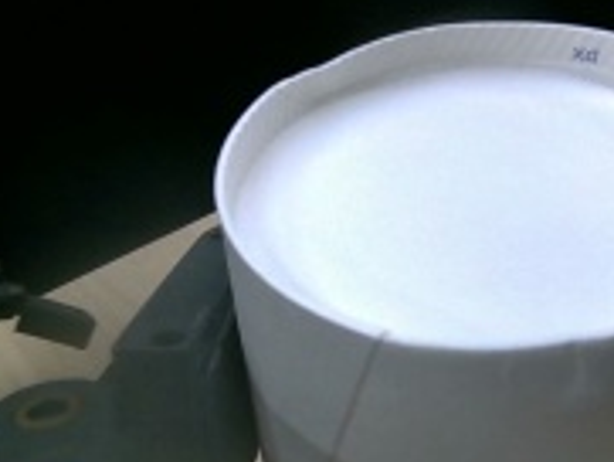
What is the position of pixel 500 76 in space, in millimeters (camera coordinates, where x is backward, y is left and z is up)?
(-91, -25, 20)

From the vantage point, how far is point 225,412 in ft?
0.256

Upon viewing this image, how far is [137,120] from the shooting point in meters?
0.931

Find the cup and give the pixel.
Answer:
(513, 324)

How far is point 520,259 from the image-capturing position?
2.61 inches

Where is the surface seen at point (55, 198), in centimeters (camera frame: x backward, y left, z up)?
(-91.3, 28.6, 3.8)

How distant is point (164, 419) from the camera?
74mm

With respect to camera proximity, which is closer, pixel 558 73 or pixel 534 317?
pixel 534 317

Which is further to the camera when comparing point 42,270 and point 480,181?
point 42,270

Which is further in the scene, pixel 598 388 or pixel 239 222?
pixel 239 222

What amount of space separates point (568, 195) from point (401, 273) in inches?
0.78

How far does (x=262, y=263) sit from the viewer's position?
0.230 feet

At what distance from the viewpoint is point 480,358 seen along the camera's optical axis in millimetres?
54

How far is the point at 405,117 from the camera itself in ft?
0.286

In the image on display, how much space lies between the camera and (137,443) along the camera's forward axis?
0.075 m

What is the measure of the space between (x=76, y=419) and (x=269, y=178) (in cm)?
3.0

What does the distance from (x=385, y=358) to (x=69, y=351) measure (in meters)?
0.488
